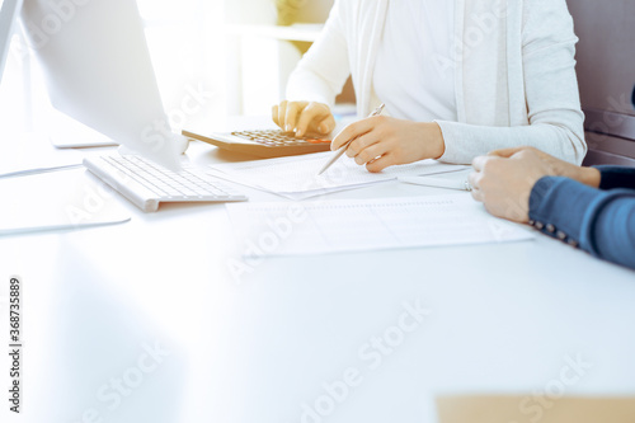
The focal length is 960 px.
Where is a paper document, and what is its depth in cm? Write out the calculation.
Pixel: (367, 224)
Edge pixels: (235, 229), (525, 229)
Size in the image = 525 - 235 = 290 px
True size ≈ 28.7 cm
Depth = focal length × true size / size in the image = 960 × 28.7 / 290 = 95.0 cm
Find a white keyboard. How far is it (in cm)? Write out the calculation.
Pixel: (158, 182)
Edge pixels: (84, 165), (247, 198)
Size in the image = √((247 - 84)² + (198 - 165)²) = 166 px
True size ≈ 18.7 cm
Depth = focal length × true size / size in the image = 960 × 18.7 / 166 = 108.1 cm
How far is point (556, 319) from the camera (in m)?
0.77
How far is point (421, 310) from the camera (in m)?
0.78
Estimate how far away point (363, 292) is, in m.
0.81
